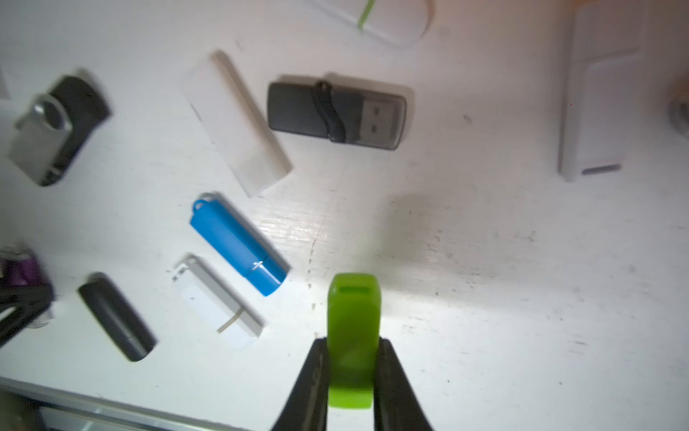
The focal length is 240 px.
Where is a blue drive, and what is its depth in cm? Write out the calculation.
Pixel: (214, 222)
Edges: (194, 202), (278, 286)
Size in the image = √((278 - 194)² + (286 - 202)²) = 119 px
True size ≈ 5.4 cm
Depth = focal length · true size / size in the image = 240 · 5.4 / 119 = 10.9 cm
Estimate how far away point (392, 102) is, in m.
0.090
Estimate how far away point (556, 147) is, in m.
0.095
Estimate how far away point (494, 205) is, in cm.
10.5
